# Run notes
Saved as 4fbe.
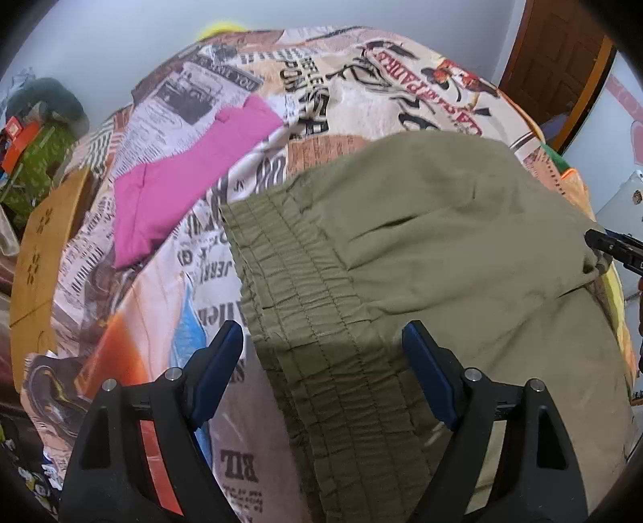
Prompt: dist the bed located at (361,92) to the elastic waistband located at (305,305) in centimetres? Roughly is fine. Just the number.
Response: 25

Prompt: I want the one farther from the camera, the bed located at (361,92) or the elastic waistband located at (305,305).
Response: bed

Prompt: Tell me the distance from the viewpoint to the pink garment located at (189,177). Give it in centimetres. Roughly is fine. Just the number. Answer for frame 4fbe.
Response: 24

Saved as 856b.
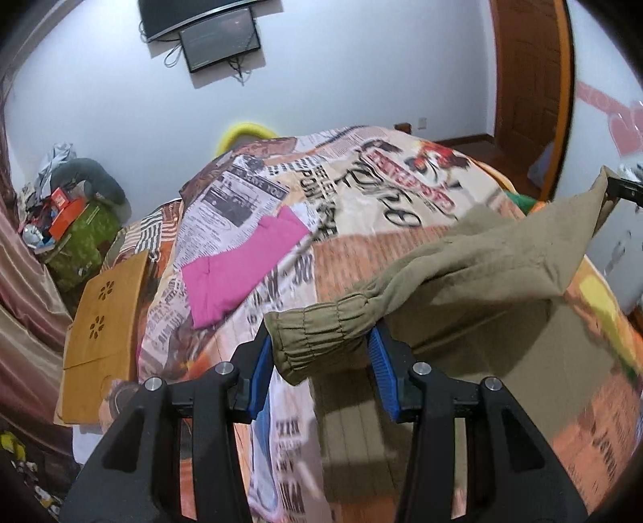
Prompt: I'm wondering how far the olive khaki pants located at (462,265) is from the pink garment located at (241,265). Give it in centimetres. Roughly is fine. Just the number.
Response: 38

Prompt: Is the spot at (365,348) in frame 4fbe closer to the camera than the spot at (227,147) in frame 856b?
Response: Yes.

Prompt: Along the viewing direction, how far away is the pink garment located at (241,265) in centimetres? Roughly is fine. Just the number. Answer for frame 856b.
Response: 43

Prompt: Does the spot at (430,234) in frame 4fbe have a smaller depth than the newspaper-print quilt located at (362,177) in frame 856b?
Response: Yes.

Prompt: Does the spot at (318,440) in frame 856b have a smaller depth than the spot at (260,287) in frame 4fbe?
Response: No.

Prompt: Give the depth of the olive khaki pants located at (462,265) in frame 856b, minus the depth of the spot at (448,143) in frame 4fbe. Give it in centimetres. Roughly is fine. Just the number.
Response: -9

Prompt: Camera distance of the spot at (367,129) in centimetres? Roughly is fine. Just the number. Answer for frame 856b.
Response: 62

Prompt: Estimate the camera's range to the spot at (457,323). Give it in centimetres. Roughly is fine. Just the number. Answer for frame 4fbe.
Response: 11

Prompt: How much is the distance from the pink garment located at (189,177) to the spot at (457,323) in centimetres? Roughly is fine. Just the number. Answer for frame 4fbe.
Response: 29

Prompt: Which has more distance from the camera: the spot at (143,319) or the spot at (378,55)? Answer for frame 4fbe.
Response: spot at (378,55)

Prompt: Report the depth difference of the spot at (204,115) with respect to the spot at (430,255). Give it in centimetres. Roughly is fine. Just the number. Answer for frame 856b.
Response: 98

